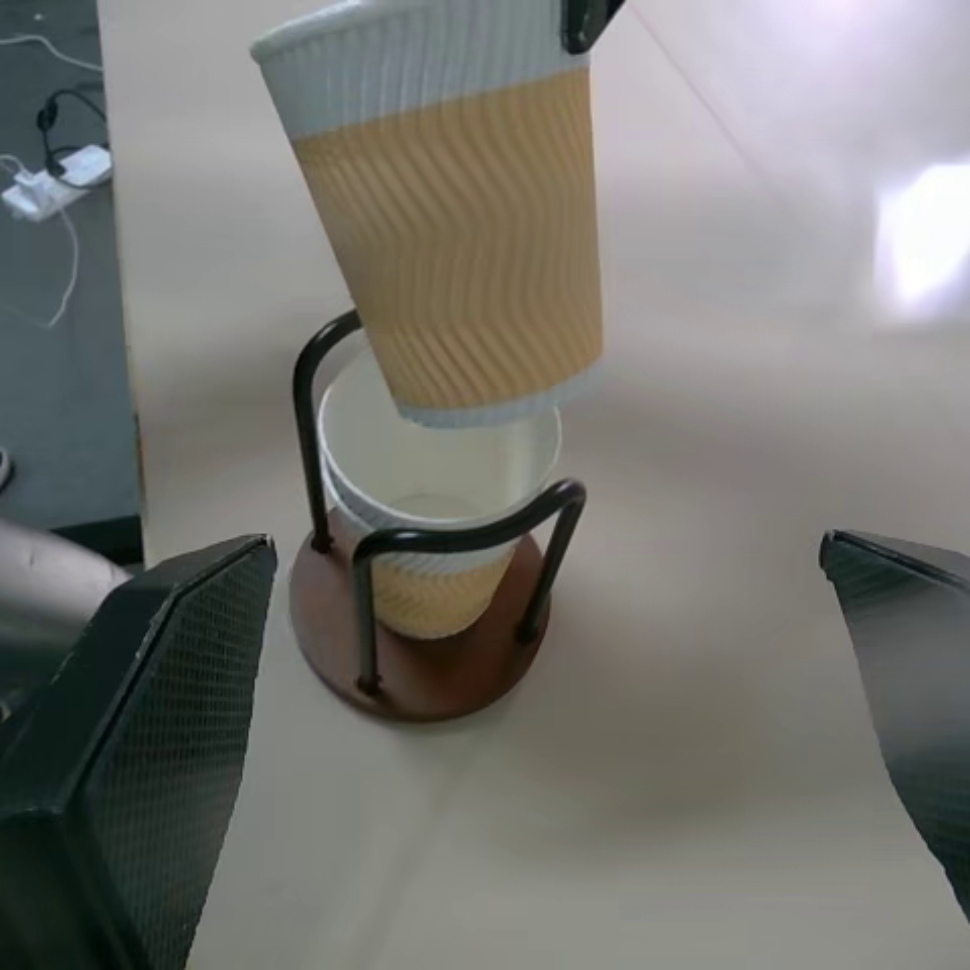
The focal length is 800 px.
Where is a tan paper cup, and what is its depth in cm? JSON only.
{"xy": [437, 120], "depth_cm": 15.3}
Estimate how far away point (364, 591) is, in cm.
23.6
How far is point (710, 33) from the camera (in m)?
0.612
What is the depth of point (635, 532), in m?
0.351
